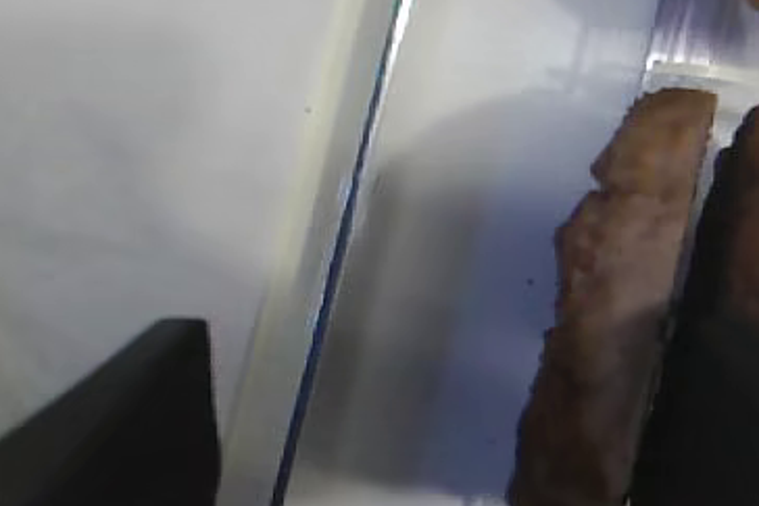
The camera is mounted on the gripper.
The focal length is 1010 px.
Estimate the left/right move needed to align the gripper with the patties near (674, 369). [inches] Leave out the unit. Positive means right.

1.1

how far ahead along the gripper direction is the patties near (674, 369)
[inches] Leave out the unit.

0.4

